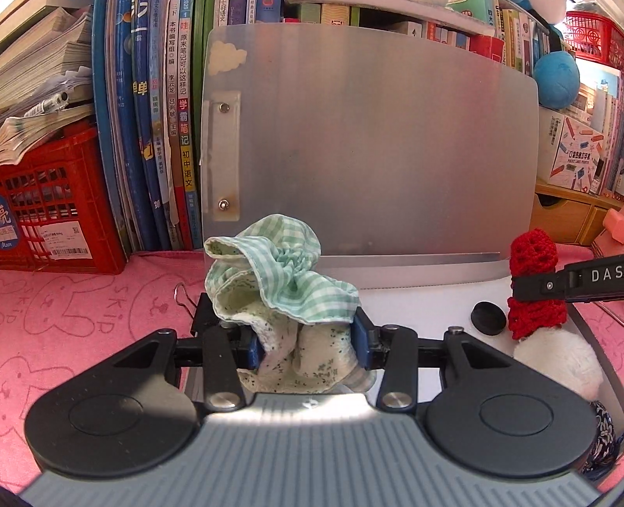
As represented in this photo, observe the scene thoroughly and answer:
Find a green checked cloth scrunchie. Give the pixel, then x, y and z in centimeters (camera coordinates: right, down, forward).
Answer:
[281,273], at (-1.3, 1.2, 12.3)

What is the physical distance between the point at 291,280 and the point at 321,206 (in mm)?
108

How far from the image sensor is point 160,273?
0.235 m

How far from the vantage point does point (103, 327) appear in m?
0.180

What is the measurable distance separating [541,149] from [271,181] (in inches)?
13.55

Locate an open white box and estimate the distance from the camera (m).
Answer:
(410, 308), 0.219 m

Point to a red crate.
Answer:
(51, 211)

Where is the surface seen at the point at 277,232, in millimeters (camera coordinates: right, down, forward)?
(-19, -7, 157)

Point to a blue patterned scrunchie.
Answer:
(603, 441)

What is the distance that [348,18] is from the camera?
0.632ft

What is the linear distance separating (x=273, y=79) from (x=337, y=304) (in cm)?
17.0

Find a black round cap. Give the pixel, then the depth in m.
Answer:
[488,318], 0.205 m

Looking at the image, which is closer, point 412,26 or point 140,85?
point 140,85

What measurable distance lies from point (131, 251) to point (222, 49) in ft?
0.661

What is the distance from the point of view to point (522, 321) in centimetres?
17.3

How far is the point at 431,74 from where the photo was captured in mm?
199

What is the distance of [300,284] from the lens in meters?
0.127

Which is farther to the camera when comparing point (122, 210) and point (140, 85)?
point (122, 210)

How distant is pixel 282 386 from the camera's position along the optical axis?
12.1 centimetres

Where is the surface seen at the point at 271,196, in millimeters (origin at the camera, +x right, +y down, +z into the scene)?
(-31, -36, 217)

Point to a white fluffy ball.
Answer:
(558, 359)

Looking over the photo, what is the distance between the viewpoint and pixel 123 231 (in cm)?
23.2
